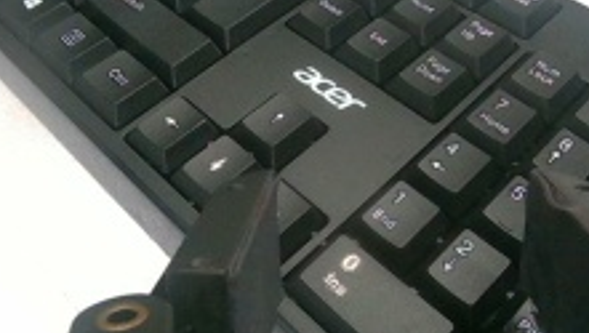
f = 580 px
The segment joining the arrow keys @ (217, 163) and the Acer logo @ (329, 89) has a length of 4 centimetres.
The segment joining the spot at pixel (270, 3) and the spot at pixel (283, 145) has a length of 5 centimetres.
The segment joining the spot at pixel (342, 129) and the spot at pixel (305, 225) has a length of 3 centimetres.
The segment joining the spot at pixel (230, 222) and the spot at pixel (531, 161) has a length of 8 centimetres.
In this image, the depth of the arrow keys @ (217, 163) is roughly 14 centimetres.
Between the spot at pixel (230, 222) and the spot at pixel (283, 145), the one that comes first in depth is the spot at pixel (230, 222).
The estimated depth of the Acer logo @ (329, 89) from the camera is 16 centimetres.
